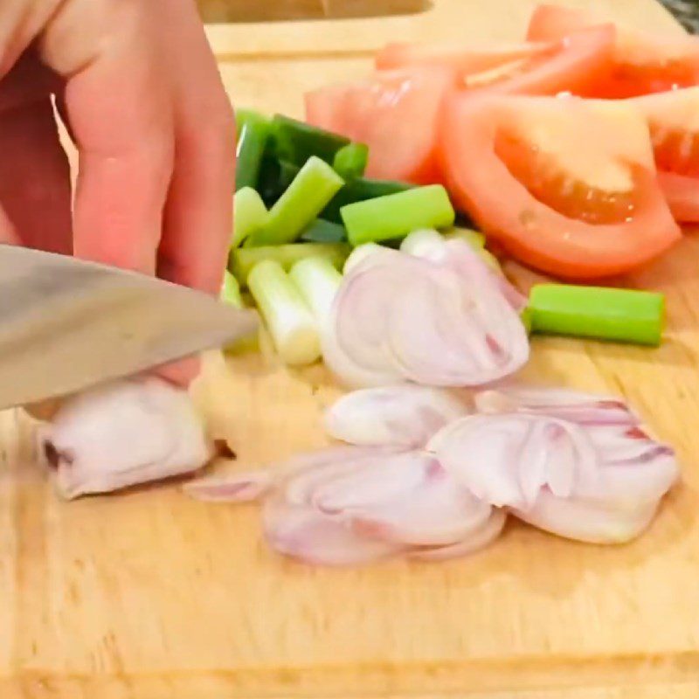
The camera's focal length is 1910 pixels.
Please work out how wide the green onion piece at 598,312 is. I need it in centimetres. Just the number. 1.1
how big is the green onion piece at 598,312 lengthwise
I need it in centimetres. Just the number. 2.8
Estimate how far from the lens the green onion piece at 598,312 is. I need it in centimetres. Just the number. 39.8
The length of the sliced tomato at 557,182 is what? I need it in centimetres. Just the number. 5.8
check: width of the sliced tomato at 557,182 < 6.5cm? Yes.
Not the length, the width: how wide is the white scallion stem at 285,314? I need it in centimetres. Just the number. 0.9
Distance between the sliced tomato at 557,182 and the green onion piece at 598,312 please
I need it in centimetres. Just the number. 4.2
